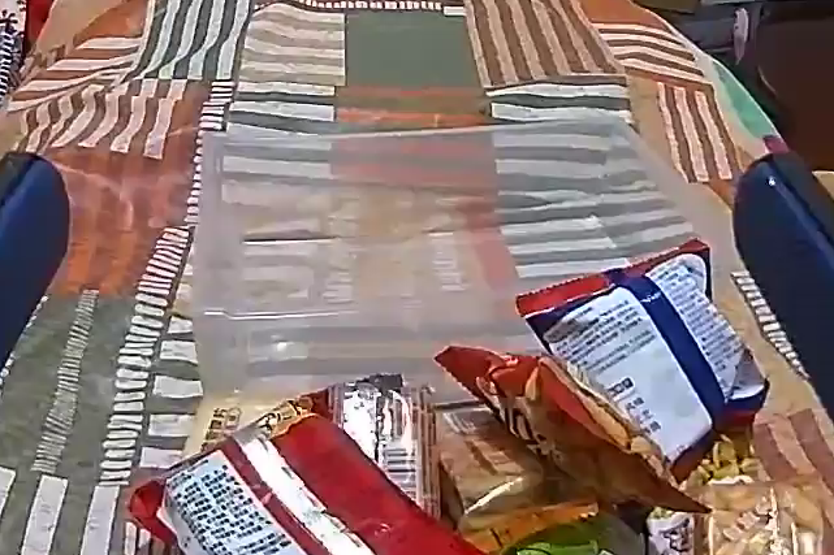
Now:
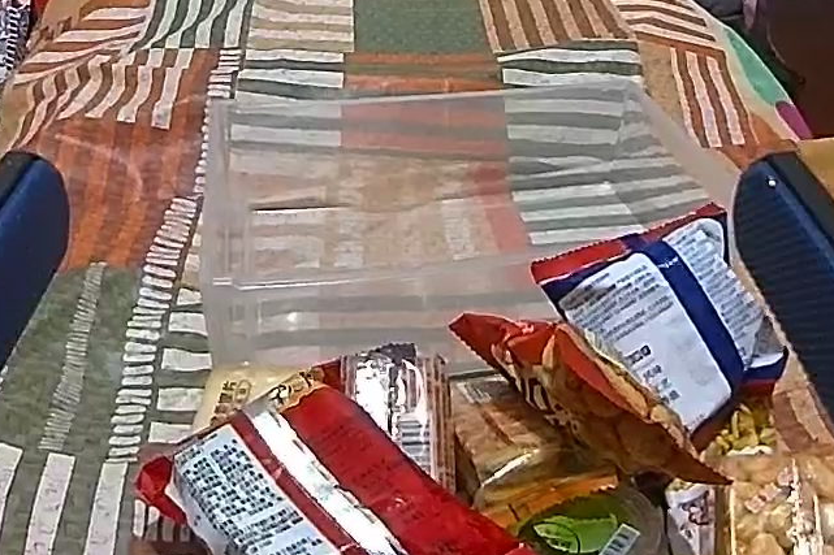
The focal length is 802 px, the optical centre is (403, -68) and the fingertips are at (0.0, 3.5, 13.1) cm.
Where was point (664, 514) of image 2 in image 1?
[645, 541]
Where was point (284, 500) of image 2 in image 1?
[272, 524]
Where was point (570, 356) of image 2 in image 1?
[552, 388]
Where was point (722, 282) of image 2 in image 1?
[703, 316]
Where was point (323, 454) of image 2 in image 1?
[311, 480]
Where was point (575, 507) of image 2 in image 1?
[557, 534]
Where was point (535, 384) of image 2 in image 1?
[518, 414]
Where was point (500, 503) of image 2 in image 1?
[483, 529]
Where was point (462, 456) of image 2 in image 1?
[447, 483]
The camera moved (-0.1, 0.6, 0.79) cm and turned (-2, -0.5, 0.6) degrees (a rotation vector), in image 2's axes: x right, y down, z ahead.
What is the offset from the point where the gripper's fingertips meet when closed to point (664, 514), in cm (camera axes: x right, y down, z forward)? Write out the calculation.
Match in image 1: (645, 541)
Lens distortion: too large to triangulate
Depth by eye ≈ 23.5 cm
Right of the camera ≈ 10.0 cm
Down from the camera ≈ 22.4 cm
Offset = (right, down, depth) − fingertips = (10.0, 22.4, 23.5) − (0.0, 3.5, 13.1) = (10.0, 18.9, 10.4) cm
If I closed now, would that point be between the fingertips? no
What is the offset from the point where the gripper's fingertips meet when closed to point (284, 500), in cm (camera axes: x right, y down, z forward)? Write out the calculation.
Match in image 1: (272, 524)
Lens distortion: too large to triangulate
Depth by eye ≈ 20.4 cm
Right of the camera ≈ -3.8 cm
Down from the camera ≈ 18.0 cm
Offset = (right, down, depth) − fingertips = (-3.8, 18.0, 20.4) − (0.0, 3.5, 13.1) = (-3.8, 14.5, 7.3) cm
If I closed now, would that point be between the fingertips? no
